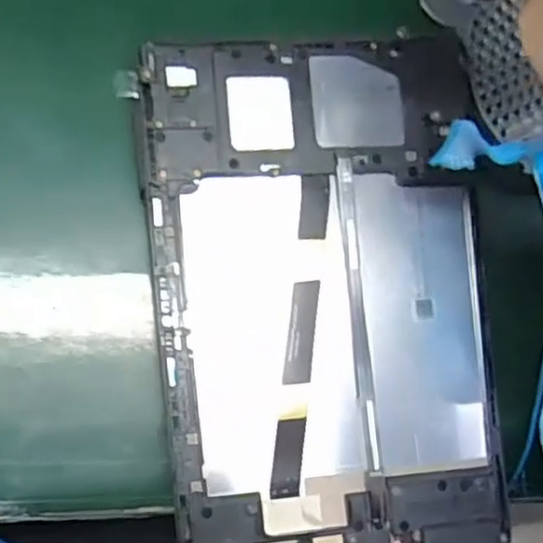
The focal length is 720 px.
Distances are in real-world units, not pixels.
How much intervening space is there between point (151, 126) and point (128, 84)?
24 mm

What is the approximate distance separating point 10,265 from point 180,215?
0.268 feet

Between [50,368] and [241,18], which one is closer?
[50,368]

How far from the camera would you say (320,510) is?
307mm

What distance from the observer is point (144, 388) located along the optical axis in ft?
1.072

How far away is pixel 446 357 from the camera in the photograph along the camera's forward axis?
1.081ft

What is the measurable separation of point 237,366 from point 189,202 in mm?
74

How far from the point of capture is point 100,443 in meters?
0.320

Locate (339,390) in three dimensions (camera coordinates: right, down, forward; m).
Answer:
(0.030, 0.054, 0.316)

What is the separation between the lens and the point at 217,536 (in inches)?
11.62

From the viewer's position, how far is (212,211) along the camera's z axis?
1.058 feet

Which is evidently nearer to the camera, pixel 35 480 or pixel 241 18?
pixel 35 480

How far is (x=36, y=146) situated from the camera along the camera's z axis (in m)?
0.342

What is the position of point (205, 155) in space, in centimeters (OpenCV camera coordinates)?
(-2.9, -4.8, 32.4)

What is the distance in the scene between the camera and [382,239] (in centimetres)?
33.3

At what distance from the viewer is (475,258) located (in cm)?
34.0

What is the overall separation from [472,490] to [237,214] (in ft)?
0.538

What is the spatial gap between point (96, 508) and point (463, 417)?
17.5 cm

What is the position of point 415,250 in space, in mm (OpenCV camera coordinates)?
(65, -8, 335)

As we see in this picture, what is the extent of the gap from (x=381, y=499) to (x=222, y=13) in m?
0.242
